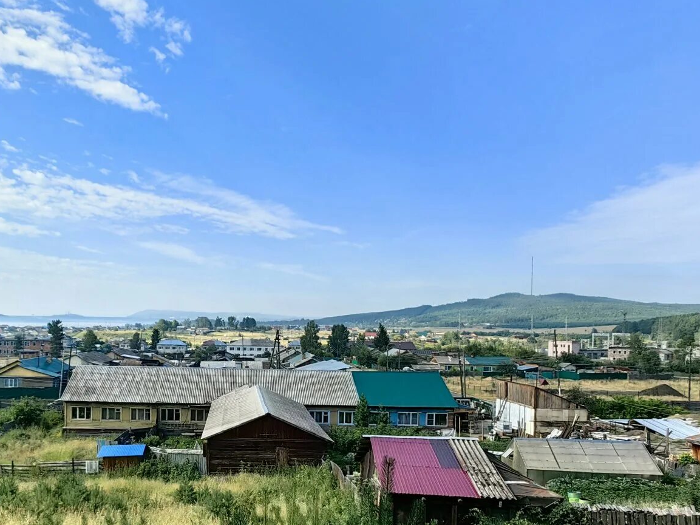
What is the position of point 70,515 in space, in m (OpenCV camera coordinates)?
(-7.33, 6.65, 13.51)

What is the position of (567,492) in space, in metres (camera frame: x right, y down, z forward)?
(8.73, 10.04, 26.17)

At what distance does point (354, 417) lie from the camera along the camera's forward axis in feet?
121

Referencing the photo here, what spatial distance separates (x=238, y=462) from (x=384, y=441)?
536 inches

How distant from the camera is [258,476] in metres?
24.9

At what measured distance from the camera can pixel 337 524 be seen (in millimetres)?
4735

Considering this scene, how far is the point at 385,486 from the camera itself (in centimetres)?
402

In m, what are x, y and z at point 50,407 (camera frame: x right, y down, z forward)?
(-23.12, 11.23, 40.35)

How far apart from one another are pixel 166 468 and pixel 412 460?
14.7 metres

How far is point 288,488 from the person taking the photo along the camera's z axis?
11285 millimetres

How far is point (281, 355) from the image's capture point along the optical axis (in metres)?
78.1

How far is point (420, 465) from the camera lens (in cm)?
1488

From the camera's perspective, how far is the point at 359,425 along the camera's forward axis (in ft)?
120

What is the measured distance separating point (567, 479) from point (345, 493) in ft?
89.2

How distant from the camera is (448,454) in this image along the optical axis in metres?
15.7

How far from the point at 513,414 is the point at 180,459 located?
2734cm

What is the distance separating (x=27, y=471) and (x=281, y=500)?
1474cm

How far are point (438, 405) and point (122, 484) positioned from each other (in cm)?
2474
